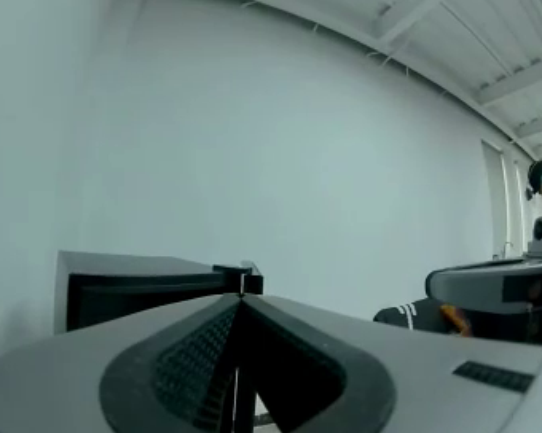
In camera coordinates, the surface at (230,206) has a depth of 127 cm.
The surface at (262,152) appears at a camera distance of 136 cm.
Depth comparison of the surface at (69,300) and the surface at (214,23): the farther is the surface at (214,23).
